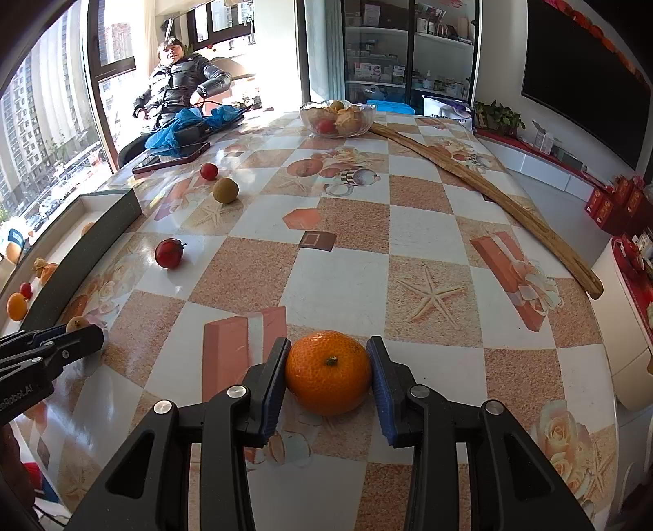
Comparing how far the mandarin @ (329, 373) and point (125, 293) are from the camera, the farther is point (125, 293).
Comparing how far point (338, 84) and point (329, 179) are from the camera, the farther is point (338, 84).
Comparing how far point (358, 191) and point (472, 159) are from the camera, the farther is point (472, 159).
Comparing how far point (252, 225) and point (473, 415) are from the camera, the farther is point (252, 225).
The straight-line distance between point (252, 225) and the mandarin @ (329, 373) is 5.9 inches.
The estimated distance from point (473, 415) to point (338, 84) is 67.7 inches.
The actual distance between point (125, 293) and point (358, 191) is close to 9.0 inches.
